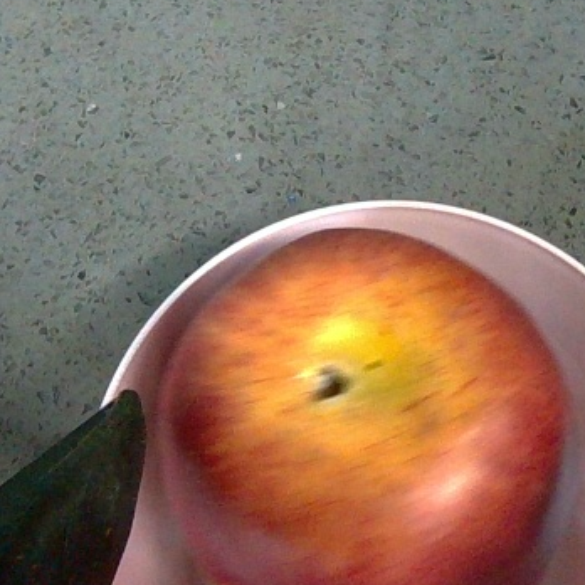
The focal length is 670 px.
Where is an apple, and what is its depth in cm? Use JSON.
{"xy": [360, 416], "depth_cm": 9.5}
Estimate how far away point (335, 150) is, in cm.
20.0
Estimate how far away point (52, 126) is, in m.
0.200
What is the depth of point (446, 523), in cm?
9.2
